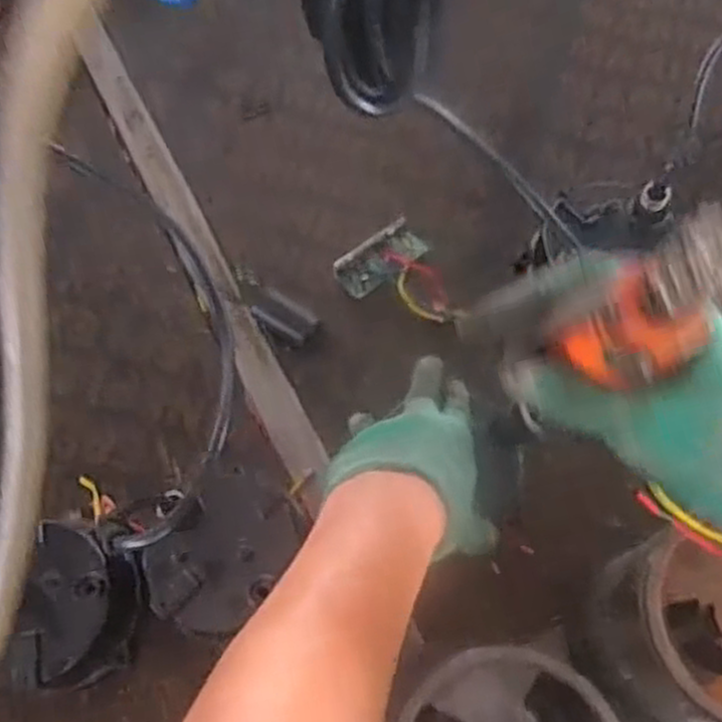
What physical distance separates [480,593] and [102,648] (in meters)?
0.283

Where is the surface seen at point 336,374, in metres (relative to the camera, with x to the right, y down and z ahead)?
(-0.021, 0.012, 0.677)

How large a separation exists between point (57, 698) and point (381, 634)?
0.338 metres

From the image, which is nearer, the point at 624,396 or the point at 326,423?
the point at 624,396

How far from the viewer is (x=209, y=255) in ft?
2.358

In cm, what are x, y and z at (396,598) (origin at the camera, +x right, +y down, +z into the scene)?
(1.7, 11.3, 37.4)

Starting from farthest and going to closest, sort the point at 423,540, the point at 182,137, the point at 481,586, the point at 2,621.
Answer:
1. the point at 182,137
2. the point at 481,586
3. the point at 423,540
4. the point at 2,621

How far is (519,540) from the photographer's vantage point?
60.4 centimetres

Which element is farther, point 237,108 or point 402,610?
point 237,108

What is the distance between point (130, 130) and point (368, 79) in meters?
0.474

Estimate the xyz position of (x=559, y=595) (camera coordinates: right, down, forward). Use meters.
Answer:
(0.151, 0.179, 0.595)

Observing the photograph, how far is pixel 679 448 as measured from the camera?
0.331m

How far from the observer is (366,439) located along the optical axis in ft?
1.641

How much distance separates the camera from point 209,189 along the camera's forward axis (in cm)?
75.5

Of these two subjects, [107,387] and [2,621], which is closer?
[2,621]

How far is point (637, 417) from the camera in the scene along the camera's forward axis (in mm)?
331

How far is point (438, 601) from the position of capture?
60.7 centimetres

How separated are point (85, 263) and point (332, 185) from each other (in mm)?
233

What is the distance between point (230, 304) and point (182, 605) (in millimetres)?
266

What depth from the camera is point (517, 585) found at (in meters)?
0.601

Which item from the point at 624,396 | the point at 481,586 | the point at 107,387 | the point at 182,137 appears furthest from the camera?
the point at 182,137

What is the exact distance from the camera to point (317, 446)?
0.652 meters

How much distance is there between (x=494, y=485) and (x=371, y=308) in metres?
0.190
